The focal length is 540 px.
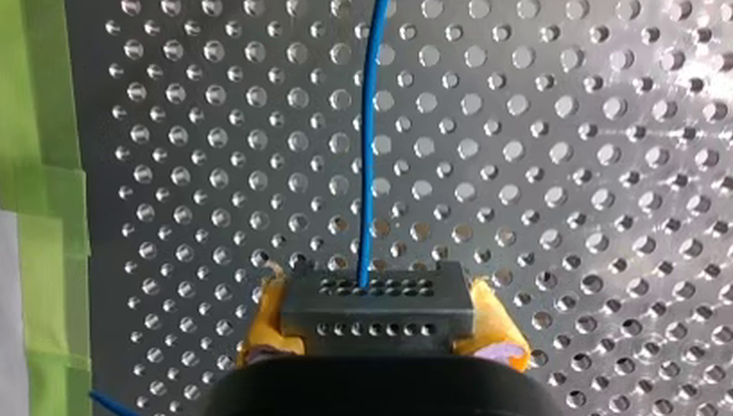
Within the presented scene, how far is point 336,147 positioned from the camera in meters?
0.255

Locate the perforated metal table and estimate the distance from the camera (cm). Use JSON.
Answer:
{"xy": [567, 176], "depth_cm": 24.3}

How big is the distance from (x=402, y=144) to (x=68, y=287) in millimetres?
196

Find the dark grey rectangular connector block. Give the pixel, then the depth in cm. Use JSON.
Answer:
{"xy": [377, 296], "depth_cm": 11.7}

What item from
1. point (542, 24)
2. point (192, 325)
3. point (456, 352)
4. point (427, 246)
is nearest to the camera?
point (456, 352)

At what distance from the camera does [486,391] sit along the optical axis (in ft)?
0.257

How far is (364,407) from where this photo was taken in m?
0.076

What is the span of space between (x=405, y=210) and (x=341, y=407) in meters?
0.184

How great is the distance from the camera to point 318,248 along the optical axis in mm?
268

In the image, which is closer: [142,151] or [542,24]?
[542,24]

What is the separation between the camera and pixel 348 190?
10.21 inches

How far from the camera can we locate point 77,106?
27.1 centimetres

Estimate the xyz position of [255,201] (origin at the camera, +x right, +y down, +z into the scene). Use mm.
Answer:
(-55, -3, 267)

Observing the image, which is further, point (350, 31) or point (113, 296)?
point (113, 296)

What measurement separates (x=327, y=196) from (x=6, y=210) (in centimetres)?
17.6

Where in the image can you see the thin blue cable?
[368, 137]

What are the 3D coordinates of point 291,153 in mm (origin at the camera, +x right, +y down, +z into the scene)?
(-36, -26, 259)

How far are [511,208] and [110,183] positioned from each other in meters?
0.200

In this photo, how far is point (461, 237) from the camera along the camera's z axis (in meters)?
0.257

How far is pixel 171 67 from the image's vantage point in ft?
0.851
